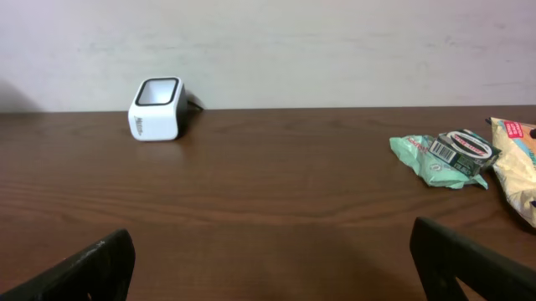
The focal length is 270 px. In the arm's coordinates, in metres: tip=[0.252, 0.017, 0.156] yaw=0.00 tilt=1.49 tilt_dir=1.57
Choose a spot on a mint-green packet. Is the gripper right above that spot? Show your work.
Mint-green packet: pixel (410, 146)
Where the gripper would land: below the image
Error right in the image ≈ 0.211 m
Error up in the image ≈ 0.289 m
Image right, in the arm's axes = (cos(yaw), sin(yaw)) = (cos(0.00), sin(0.00)) = (1.000, 0.000)
Image up, in the arm's axes = (-sin(yaw), cos(yaw)) = (0.000, 1.000)
Move = error right · image right + error up · image up = 0.211 · (1.000, 0.000) + 0.289 · (0.000, 1.000) = (0.211, 0.289) m
Target = tip + move = (0.252, 0.017) + (0.211, 0.289) = (0.463, 0.306) m
Distance to move = √(0.211² + 0.289²) = 0.358 m
Lined up (within 0.02 m)? 0.358 ≥ 0.02, so no
